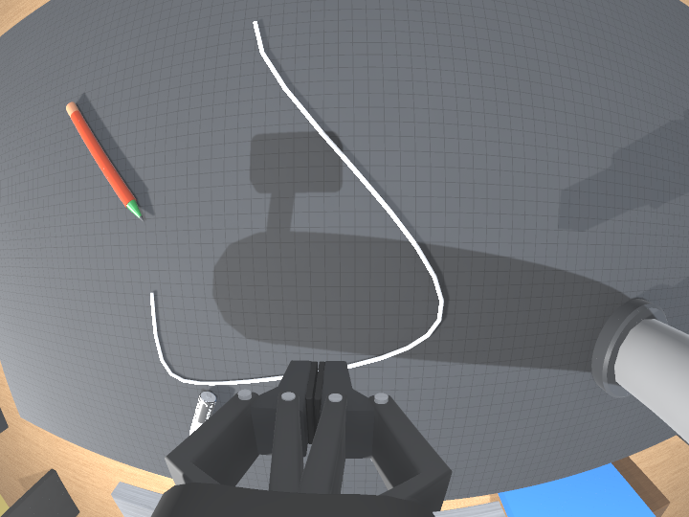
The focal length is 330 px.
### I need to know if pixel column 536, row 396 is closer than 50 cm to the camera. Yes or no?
yes

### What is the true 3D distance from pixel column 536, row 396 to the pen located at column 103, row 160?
40.2 cm

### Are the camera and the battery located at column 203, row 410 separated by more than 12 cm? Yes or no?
yes

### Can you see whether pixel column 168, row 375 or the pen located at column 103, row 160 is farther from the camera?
pixel column 168, row 375

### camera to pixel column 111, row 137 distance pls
21.4 cm

